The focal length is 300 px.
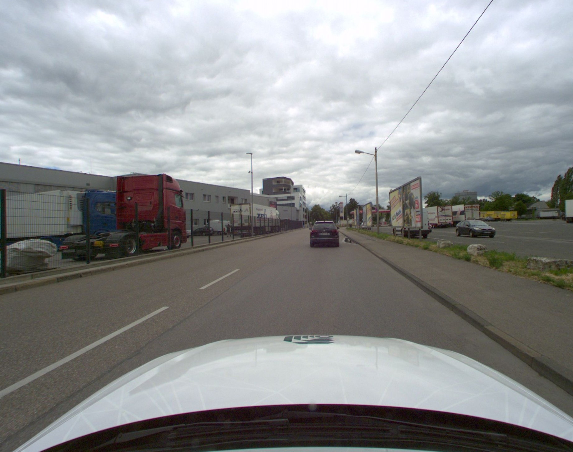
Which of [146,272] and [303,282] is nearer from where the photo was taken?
[303,282]

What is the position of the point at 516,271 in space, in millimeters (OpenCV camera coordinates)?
(5408, 1062, 6793)

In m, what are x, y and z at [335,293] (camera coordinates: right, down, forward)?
(1.07, 1.42, 6.46)

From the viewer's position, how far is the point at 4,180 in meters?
38.2

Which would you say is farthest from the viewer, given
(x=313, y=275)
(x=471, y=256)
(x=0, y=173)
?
(x=0, y=173)

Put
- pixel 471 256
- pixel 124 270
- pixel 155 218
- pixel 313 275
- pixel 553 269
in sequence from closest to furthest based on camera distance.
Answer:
pixel 553 269
pixel 313 275
pixel 471 256
pixel 124 270
pixel 155 218

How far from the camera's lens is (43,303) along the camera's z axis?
20.2 ft

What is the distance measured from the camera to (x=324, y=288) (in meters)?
6.96

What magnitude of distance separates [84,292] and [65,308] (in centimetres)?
141

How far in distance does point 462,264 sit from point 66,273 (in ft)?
37.3

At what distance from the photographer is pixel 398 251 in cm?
1327

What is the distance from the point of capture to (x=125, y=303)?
6088 mm

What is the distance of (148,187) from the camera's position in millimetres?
15770

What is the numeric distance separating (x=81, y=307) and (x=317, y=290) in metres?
4.50

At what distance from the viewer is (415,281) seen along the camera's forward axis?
717cm

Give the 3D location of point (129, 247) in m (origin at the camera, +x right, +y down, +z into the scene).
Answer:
(-6.53, 0.87, 13.13)

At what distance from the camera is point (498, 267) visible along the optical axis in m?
7.50

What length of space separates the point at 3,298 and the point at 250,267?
6.07 metres

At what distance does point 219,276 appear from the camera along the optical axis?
894 centimetres

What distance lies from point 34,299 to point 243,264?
5989 millimetres

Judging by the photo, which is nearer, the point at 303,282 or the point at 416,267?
the point at 303,282

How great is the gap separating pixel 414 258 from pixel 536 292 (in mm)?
5472
